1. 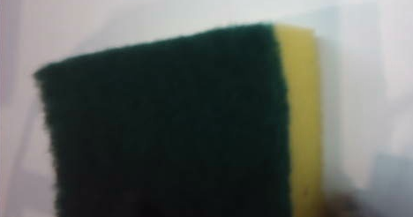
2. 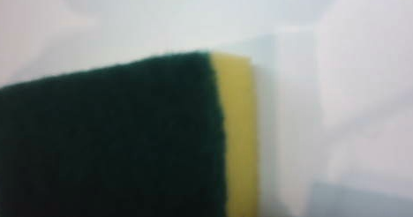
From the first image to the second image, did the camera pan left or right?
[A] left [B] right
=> [B]
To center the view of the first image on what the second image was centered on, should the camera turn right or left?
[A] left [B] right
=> [B]
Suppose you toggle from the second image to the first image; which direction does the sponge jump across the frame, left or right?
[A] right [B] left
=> [A]
